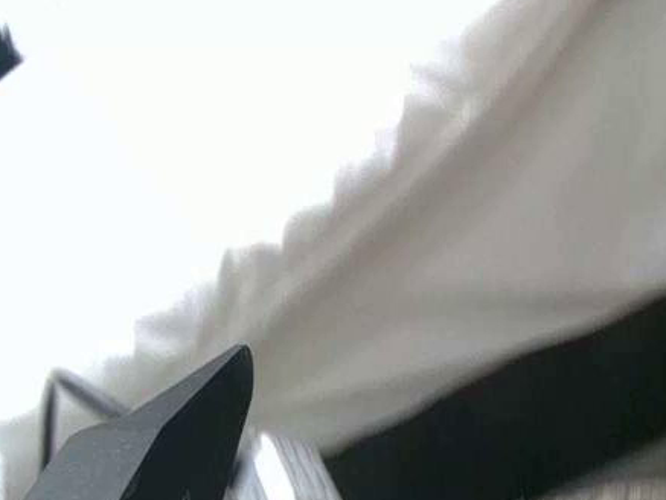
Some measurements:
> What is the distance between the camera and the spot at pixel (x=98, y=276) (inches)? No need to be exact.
22 in.
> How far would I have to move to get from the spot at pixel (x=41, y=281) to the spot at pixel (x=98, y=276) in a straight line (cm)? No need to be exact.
4 cm.
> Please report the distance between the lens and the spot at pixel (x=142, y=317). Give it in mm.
531 mm.
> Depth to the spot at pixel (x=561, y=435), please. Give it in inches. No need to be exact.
25 in.
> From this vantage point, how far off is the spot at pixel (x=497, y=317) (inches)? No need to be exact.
23 in.
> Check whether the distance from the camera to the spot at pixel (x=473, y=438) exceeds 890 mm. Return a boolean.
False
